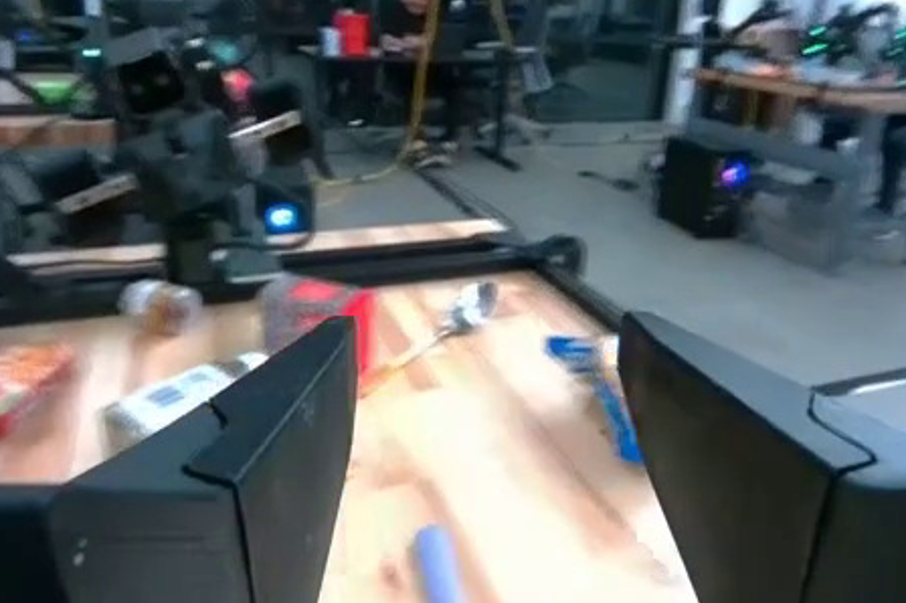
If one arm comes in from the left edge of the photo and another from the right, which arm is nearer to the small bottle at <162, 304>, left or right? Left.
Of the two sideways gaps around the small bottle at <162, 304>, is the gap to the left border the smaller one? Yes.
